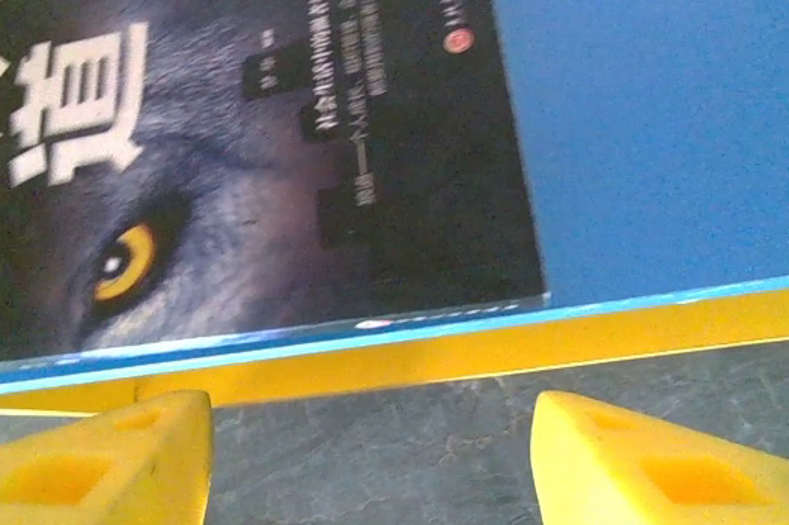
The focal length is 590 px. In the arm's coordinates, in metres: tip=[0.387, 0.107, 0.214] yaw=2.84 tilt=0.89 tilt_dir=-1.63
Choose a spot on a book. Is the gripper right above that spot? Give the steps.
Book: at (196, 112)
Where the gripper would land: (497, 437)
Error right in the picture ≈ -0.056 m
Error up in the picture ≈ 0.079 m
Picture right, in the arm's axes = (cos(yaw), sin(yaw)) = (cos(2.84), sin(2.84)) = (-0.955, 0.297)
Picture up, in the arm's axes = (-sin(yaw), cos(yaw)) = (-0.297, -0.955)
Move = error right · picture right + error up · picture up = -0.056 · (-0.955, 0.297) + 0.079 · (-0.297, -0.955) = (0.030, -0.092) m
New position = tip + move = (0.387, 0.107) + (0.030, -0.092) = (0.417, 0.015) m
Length of the move = √(0.030² + (-0.092)²) = 0.097 m
Lined up (within 0.02 m)? 0.097 ≥ 0.02, so no
